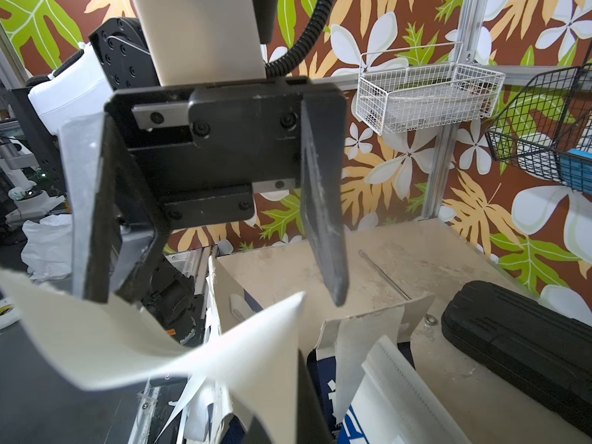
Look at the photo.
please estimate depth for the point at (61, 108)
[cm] The depth at the point at (61, 108) is 28.0 cm.
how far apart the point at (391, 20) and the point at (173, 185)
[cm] The straight-line distance between the point at (391, 20) and the point at (173, 185) is 68.6 cm.
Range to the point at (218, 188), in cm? From where the picture was taken, the point at (218, 188) is about 13.9 cm away.
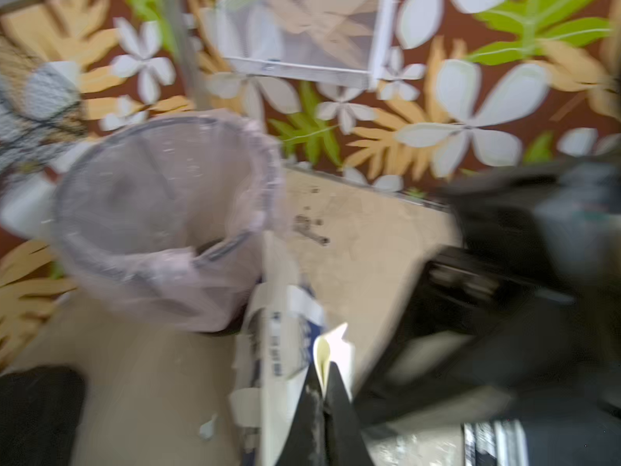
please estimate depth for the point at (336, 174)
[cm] The depth at the point at (336, 174) is 76.1 cm.
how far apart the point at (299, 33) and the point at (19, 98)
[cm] The straight-line distance between the point at (299, 33) and the point at (19, 98) is 45.4 cm.
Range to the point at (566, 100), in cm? From where the picture was taken, the point at (566, 100) is about 43.8 cm away.
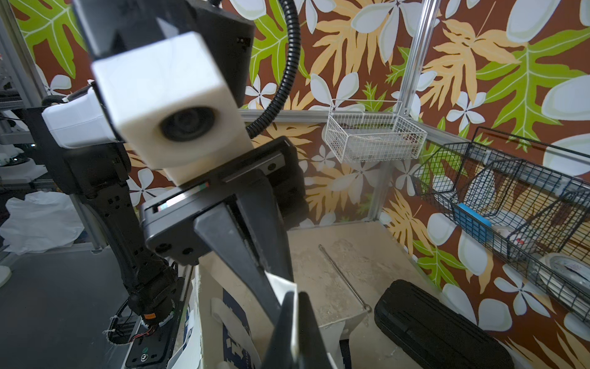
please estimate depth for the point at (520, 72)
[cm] The depth at the point at (520, 72) is 42.8 cm.
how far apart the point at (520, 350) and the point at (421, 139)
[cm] The straight-line distance between the point at (520, 350) and the point at (421, 139) is 51.1 cm.
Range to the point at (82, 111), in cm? From where the picture was taken, the point at (82, 111) is about 26.2 cm away.
